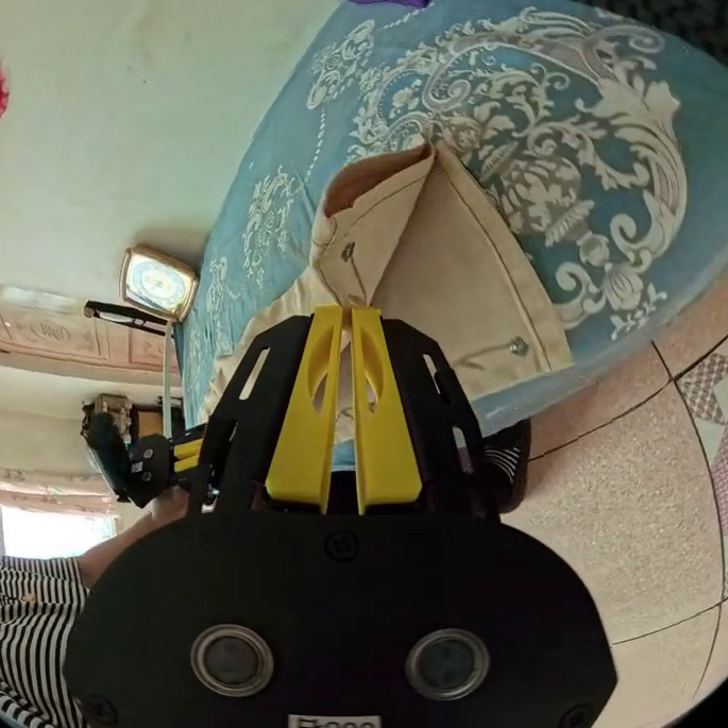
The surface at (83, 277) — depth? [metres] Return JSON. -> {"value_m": 0.971}
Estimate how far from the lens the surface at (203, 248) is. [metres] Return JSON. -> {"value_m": 1.107}
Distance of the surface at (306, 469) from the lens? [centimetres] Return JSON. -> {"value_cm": 6.7}
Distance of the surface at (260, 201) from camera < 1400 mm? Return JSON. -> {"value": true}
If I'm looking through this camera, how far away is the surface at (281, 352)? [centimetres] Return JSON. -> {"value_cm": 9.4}
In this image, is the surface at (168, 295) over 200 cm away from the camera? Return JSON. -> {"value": false}
